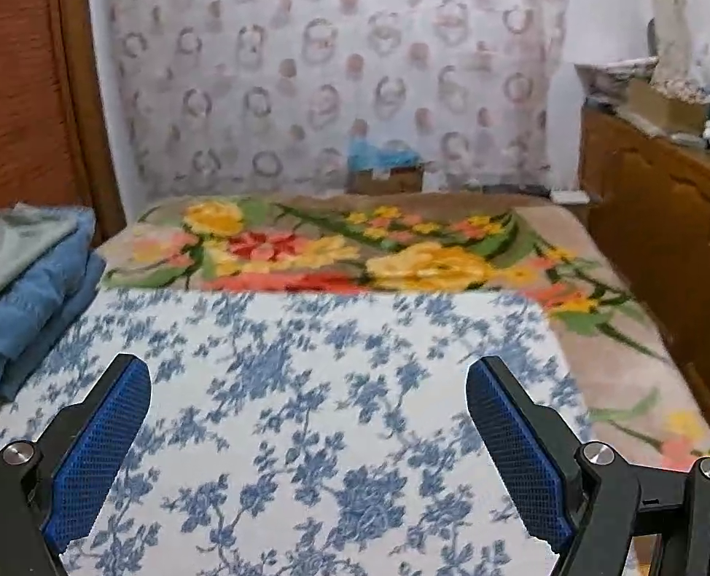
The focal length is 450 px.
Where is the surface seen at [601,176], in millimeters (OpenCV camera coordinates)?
(1127, -471, 1805)

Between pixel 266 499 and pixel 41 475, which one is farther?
pixel 266 499

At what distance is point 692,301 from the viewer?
1181mm

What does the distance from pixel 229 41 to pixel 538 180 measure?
5.395ft

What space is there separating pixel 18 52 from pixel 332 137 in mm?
1472

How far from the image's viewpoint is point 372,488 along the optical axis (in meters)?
0.329

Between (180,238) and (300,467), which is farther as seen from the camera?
(180,238)

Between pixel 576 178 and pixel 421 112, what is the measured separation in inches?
34.39

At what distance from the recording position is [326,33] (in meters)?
1.835

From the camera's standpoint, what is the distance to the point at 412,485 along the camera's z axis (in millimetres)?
329

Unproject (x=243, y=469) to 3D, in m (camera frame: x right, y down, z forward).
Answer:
(-0.088, 0.151, 0.346)

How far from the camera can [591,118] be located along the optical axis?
183.3 centimetres

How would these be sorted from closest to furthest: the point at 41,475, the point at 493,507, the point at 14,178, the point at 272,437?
the point at 41,475 < the point at 493,507 < the point at 272,437 < the point at 14,178

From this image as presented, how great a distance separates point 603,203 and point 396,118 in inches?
41.08

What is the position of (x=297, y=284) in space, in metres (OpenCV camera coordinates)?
(-0.133, -0.008, 1.048)

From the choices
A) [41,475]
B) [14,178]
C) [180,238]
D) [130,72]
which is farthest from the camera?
[130,72]

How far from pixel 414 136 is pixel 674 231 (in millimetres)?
1249

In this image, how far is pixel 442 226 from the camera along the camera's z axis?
132.0cm

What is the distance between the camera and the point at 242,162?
2.203 m

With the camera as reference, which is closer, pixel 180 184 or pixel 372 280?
pixel 372 280

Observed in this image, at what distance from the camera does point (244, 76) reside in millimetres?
1971

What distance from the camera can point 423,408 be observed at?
1.325 ft

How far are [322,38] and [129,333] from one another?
1.798m
